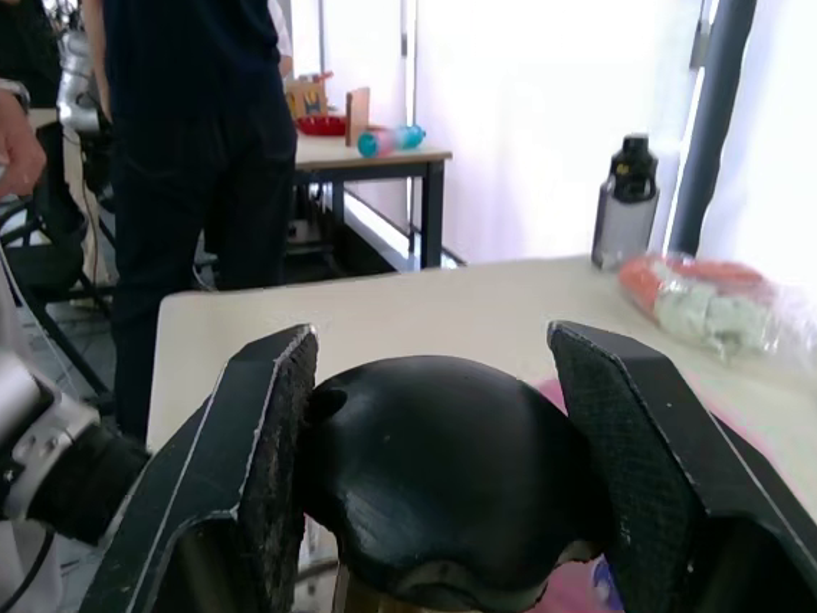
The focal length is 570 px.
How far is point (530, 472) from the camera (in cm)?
7.2
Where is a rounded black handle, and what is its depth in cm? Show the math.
Pixel: (445, 478)
Edge pixels: (298, 459), (610, 511)
Size in pixels = sqrt((610 - 298)**2 + (511 - 459)**2) = 316 px
True size ~ 4.2 cm
Distance from the camera = focal length * true size / size in pixels = 570 * 4.2 / 316 = 7.6 cm
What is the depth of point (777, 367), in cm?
57.9
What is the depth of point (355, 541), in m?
0.067
